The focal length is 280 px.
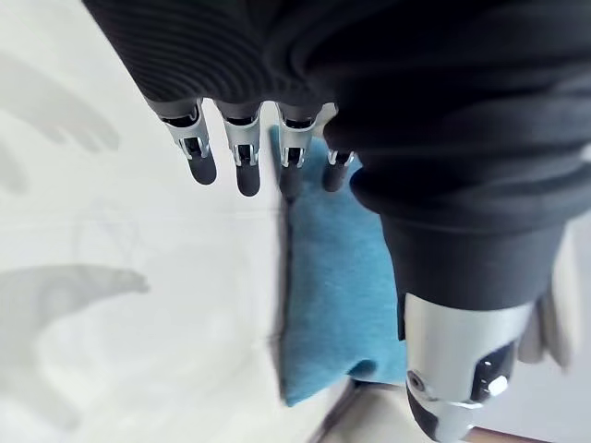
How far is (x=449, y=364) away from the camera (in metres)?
0.10

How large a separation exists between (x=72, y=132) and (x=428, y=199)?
291 millimetres

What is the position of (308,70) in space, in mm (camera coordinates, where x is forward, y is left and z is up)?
(68, -2, 39)

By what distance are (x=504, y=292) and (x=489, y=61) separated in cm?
5.7

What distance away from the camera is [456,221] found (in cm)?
6.3

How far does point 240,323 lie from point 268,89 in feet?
1.16

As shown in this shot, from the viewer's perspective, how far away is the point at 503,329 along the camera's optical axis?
81 mm

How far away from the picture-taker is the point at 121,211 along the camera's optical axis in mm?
261

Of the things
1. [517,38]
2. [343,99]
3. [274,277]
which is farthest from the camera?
[274,277]

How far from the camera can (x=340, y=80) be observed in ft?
0.21

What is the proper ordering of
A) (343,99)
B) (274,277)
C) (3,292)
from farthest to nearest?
(274,277)
(3,292)
(343,99)

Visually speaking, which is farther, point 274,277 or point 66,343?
point 274,277

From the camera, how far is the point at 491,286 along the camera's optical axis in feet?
0.24

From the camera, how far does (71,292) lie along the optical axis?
0.22 m

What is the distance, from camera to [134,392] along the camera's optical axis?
25.0 centimetres

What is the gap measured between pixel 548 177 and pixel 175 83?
10.2cm

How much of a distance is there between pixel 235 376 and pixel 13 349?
23.3cm

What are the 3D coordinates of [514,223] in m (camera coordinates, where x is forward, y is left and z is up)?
(0.063, -0.048, 0.001)

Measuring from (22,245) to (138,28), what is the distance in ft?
0.70

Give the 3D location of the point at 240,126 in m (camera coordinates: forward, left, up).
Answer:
(0.140, 0.031, 0.052)

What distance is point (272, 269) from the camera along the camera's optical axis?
18.02 inches

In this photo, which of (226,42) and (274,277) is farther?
(274,277)

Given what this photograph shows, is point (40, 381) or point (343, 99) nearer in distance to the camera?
point (343, 99)
